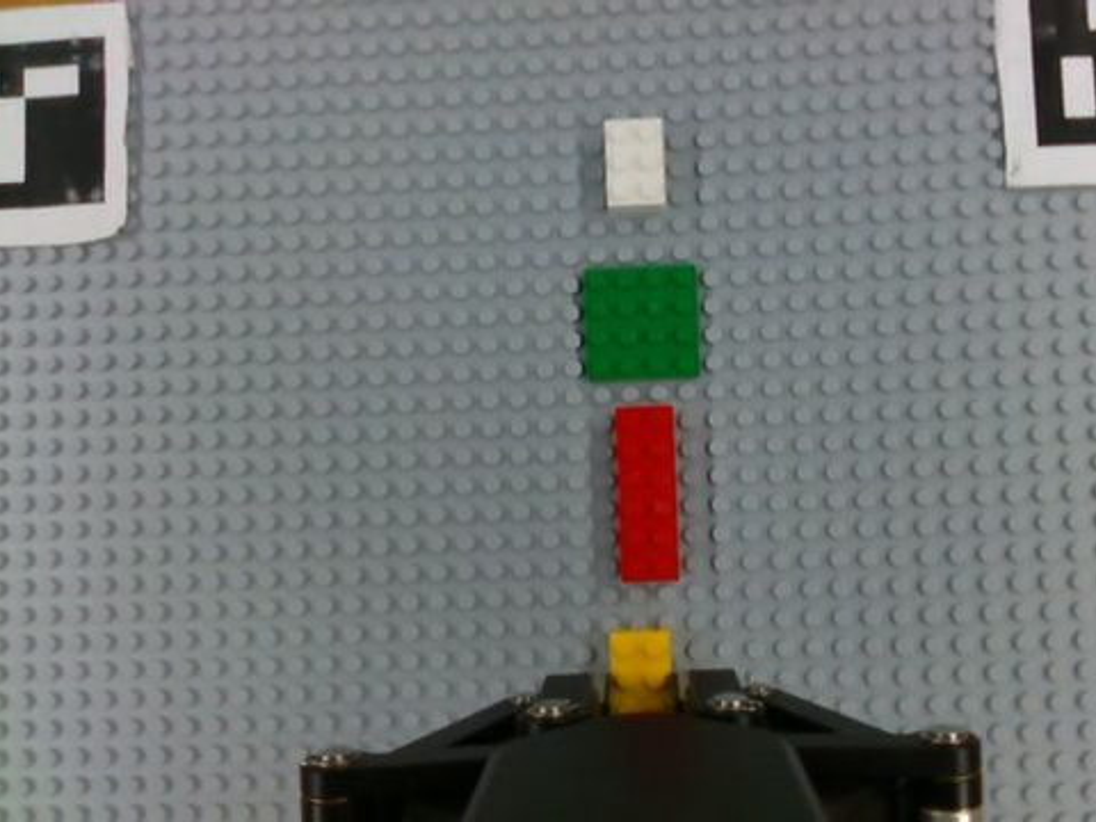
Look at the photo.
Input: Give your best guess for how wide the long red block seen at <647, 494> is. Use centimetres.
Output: approximately 1.6 cm
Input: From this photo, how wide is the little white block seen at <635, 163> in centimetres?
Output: approximately 1.6 cm
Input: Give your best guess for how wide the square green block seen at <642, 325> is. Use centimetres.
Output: approximately 3.2 cm
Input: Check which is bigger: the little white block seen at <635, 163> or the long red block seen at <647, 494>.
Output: the long red block
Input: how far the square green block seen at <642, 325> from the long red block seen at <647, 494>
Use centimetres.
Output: approximately 4.7 cm
